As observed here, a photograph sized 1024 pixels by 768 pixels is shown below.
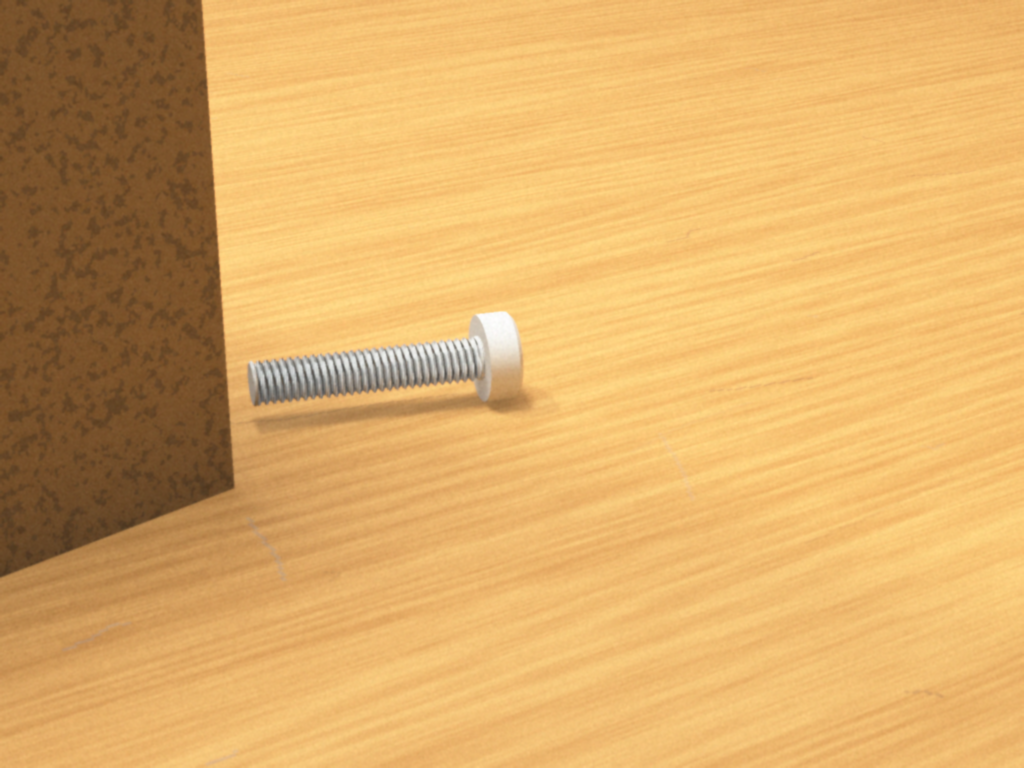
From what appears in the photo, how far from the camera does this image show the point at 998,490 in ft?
1.080

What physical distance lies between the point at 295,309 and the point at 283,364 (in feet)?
0.197

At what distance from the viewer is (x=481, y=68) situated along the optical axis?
2.011 feet

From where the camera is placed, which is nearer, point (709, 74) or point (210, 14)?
point (709, 74)

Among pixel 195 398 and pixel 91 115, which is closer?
pixel 91 115

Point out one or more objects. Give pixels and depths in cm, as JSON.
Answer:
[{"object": "bolt", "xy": [401, 366], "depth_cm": 35.9}]

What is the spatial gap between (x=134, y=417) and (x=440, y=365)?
0.209ft

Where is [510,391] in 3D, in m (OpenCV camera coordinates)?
(0.000, 0.001, 0.363)

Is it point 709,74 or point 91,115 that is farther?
point 709,74

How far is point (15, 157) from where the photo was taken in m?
0.290

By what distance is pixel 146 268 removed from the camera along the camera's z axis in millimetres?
311

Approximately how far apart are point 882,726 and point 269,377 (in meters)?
0.133

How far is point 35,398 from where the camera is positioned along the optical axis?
0.990 feet

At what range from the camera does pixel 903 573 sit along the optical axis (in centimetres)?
30.2

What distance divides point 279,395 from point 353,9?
36.6 cm

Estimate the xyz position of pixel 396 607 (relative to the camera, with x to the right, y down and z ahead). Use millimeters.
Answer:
(-16, 31, 295)

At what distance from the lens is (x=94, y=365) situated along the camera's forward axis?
0.308m

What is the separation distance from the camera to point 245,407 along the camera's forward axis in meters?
0.366
